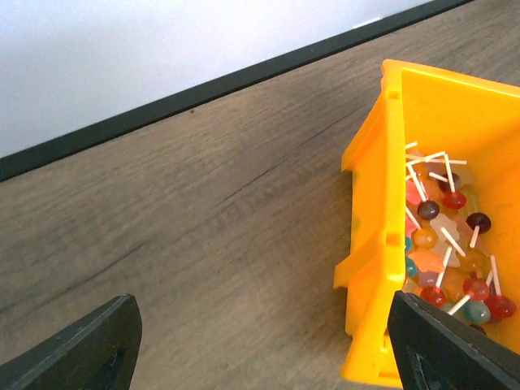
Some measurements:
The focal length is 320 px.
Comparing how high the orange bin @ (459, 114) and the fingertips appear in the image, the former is higher.
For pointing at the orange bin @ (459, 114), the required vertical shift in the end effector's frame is up.
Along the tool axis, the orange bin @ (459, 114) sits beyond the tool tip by 14.1cm.
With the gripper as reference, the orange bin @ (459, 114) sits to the right.
